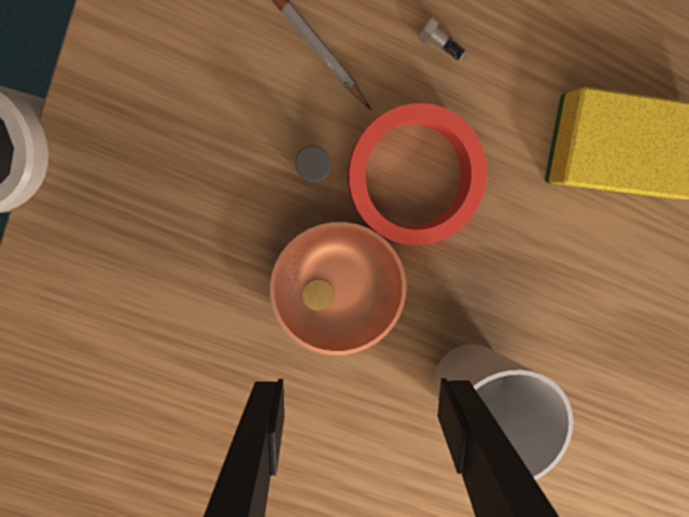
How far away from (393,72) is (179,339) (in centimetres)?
25.7

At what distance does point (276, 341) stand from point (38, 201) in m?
0.20

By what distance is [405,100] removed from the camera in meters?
0.33

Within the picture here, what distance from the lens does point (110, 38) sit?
0.31 m

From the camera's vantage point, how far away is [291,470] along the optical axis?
378 mm

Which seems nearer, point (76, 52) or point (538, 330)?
point (76, 52)

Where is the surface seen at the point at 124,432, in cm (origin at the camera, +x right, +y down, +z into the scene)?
(-17.5, 13.8, 36.0)

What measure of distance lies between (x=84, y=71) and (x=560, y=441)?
1.347ft

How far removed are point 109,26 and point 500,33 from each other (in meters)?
0.27

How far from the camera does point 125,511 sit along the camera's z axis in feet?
1.22

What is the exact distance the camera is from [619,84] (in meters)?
0.34

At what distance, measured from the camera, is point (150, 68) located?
12.39 inches

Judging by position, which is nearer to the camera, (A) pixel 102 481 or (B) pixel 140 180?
(B) pixel 140 180

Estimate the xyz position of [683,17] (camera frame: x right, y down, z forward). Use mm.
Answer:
(252, -179, 338)

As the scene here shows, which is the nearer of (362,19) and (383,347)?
(362,19)

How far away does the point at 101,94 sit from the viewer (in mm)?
315

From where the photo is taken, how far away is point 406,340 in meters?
0.37
